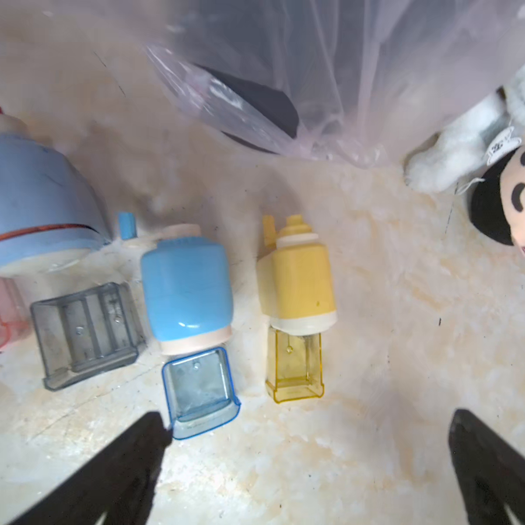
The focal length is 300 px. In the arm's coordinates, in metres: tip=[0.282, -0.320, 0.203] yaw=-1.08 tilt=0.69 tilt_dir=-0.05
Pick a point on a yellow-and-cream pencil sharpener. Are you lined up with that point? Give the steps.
Yellow-and-cream pencil sharpener: at (296, 281)
Going straight down, the gripper lands at: (223, 340)
Gap right in the picture ≈ 0.042 m
Gap up in the picture ≈ 0.048 m
Picture right, in the arm's axes = (cos(yaw), sin(yaw)) = (cos(-1.08), sin(-1.08)) = (0.471, -0.882)
Picture up, in the arm's axes = (-sin(yaw), cos(yaw)) = (0.882, 0.471)
Move = gap right × picture right + gap up × picture up = 0.042 × (0.471, -0.882) + 0.048 × (0.882, 0.471) = (0.062, -0.014) m
Goal = tip + move = (0.282, -0.320) + (0.062, -0.014) = (0.344, -0.334) m
Distance to move = √(0.062² + (-0.014)²) = 0.064 m
Lined up (within 0.02 m)? 0.064 ≥ 0.02, so no
